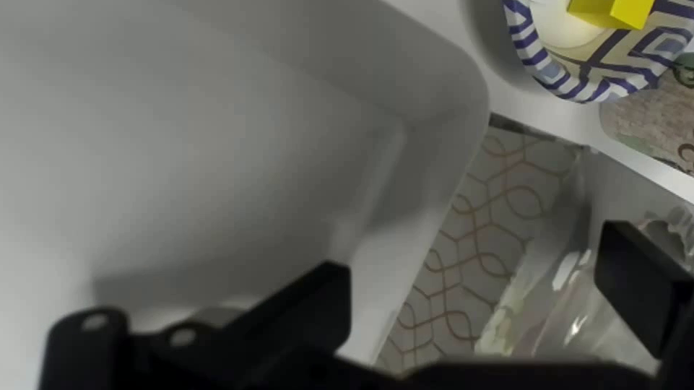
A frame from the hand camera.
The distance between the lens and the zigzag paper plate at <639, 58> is 29.8 cm.
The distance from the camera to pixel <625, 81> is 29.0 cm.
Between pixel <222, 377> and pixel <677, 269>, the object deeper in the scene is pixel <677, 269>.
